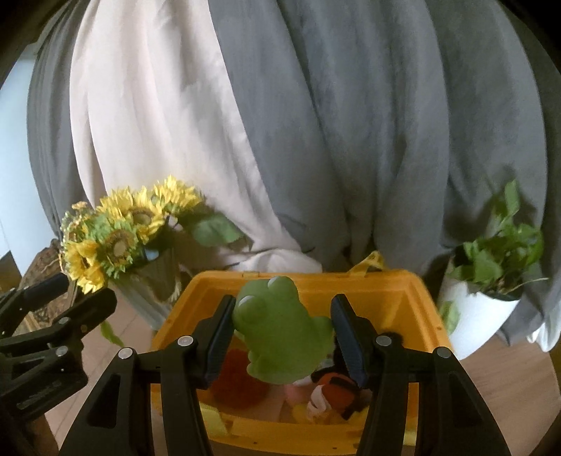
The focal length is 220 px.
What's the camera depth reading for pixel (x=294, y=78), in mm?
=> 221 mm
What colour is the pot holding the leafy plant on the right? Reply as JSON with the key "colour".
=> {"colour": "white"}
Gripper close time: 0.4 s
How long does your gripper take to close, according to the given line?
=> Your gripper takes 0.4 s to close.
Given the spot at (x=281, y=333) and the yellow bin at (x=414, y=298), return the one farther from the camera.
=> the yellow bin
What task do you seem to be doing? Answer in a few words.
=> Moving a soft toy into or out of a bin
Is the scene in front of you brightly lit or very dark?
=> The scene is brightly lit, with light coming in on the left side.
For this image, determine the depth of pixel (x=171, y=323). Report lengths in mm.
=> 199 mm
